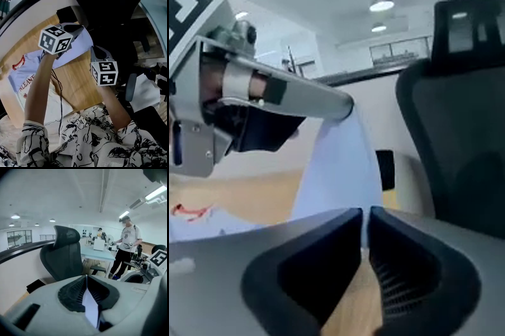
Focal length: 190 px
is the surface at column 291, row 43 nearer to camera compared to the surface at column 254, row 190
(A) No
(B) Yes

A

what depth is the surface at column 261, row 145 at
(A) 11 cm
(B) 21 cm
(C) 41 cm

B

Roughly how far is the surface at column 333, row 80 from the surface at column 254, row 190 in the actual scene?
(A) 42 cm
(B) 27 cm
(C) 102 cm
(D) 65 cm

A

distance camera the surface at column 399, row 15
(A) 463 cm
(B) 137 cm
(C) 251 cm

A

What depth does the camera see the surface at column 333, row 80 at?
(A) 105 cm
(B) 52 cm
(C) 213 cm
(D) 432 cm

B

